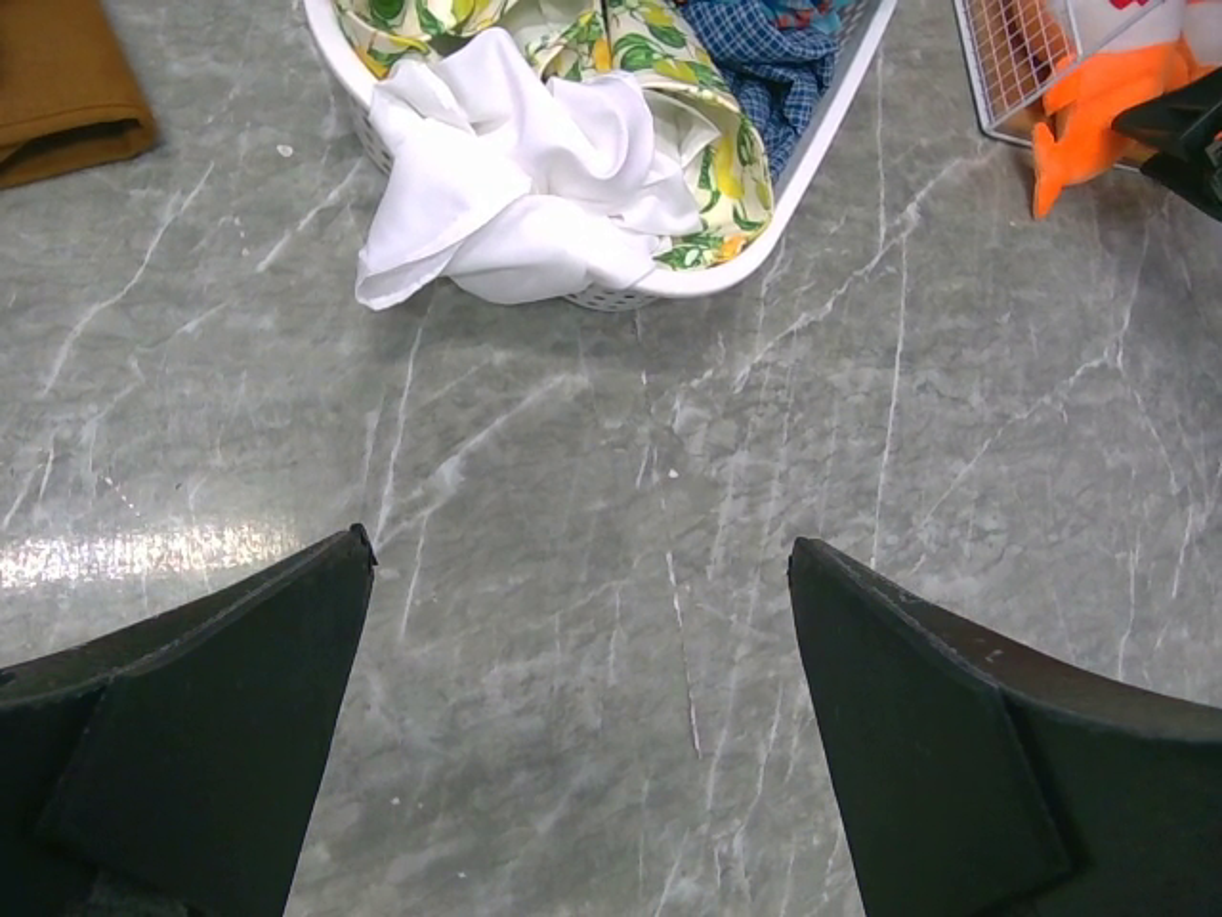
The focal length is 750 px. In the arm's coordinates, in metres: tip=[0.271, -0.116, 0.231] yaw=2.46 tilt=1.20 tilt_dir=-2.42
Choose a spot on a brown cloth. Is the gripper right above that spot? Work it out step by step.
Brown cloth: pixel (73, 109)
Spot straight below the gripper: (412, 623)
Gap right in the picture ≈ -0.162 m
Gap up in the picture ≈ 0.201 m
Picture right, in the arm's axes = (cos(yaw), sin(yaw)) = (cos(2.46), sin(2.46)) = (-0.777, 0.630)
Picture up, in the arm's axes = (-sin(yaw), cos(yaw)) = (-0.630, -0.777)
Move = gap right * picture right + gap up * picture up = -0.162 * (-0.777, 0.630) + 0.201 * (-0.630, -0.777) = (-0.001, -0.258) m
Goal = tip + move = (0.271, -0.116) + (-0.001, -0.258) = (0.270, -0.374) m
Length of the move = sqrt((-0.001)^2 + (-0.258)^2) = 0.258 m
Lined up (within 0.02 m)? 0.258 >= 0.02, so no
